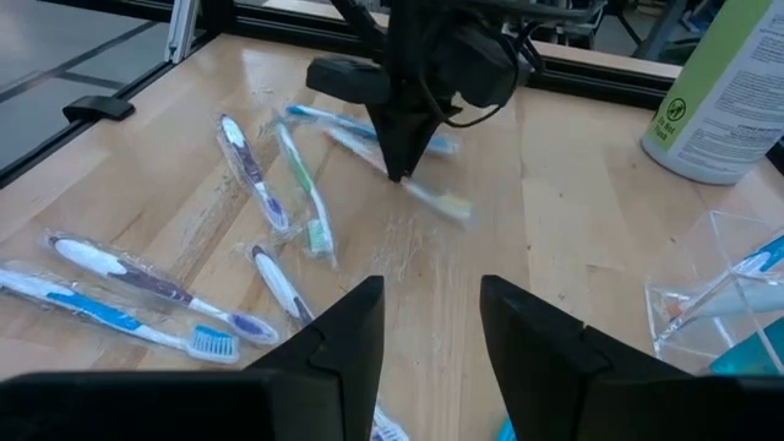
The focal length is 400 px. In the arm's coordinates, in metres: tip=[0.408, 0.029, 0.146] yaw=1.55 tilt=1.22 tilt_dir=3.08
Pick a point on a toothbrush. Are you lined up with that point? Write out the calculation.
Toothbrush: pixel (211, 347)
Spot straight below the gripper: below the picture
Offset right in the picture: about -0.103 m
Offset up in the picture: about 0.054 m
Picture right, in the arm's axes = (cos(yaw), sin(yaw)) = (cos(1.55), sin(1.55)) = (0.021, 1.000)
Picture up, in the arm's axes = (-sin(yaw), cos(yaw)) = (-1.000, 0.021)
Move = offset right * picture right + offset up * picture up = -0.103 * (0.021, 1.000) + 0.054 * (-1.000, 0.021) = (-0.056, -0.102) m
Target = tip + move = (0.408, 0.029) + (-0.056, -0.102) = (0.352, -0.073) m
Distance to move = sqrt((-0.056)^2 + (-0.102)^2) = 0.116 m
Lined up (within 0.02 m)? 0.116 >= 0.02, so no
